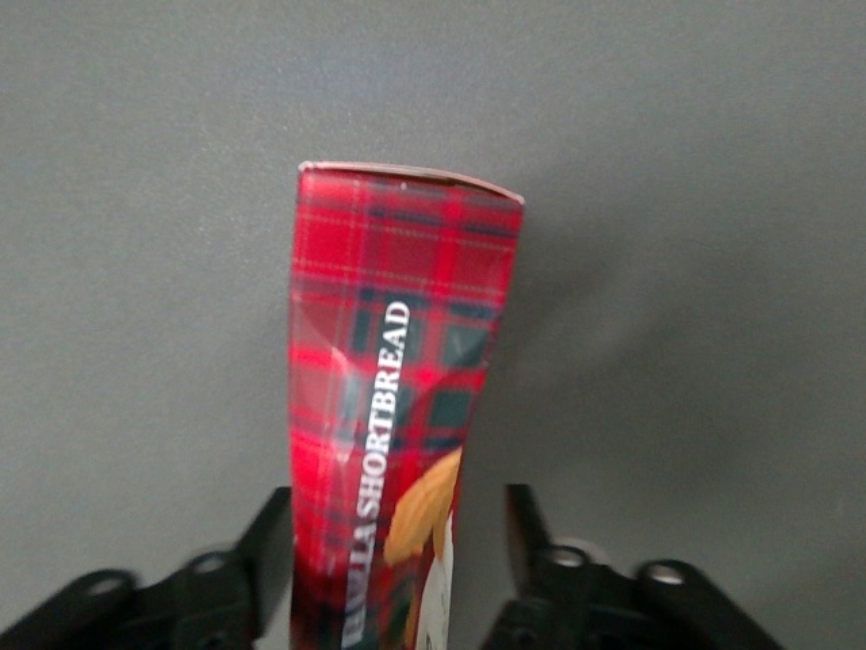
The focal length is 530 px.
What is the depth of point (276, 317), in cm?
20.4
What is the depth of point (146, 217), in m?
0.195
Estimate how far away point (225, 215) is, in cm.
19.5
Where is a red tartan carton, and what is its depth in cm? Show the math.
Pixel: (401, 339)
Endpoints: (288, 403), (470, 417)
Size in pixels = √((470 − 288)² + (417 − 403)²) = 183 px
True size ≈ 4.0 cm
Distance = focal length × true size / size in pixels = 530 × 4.0 / 183 = 11.6 cm
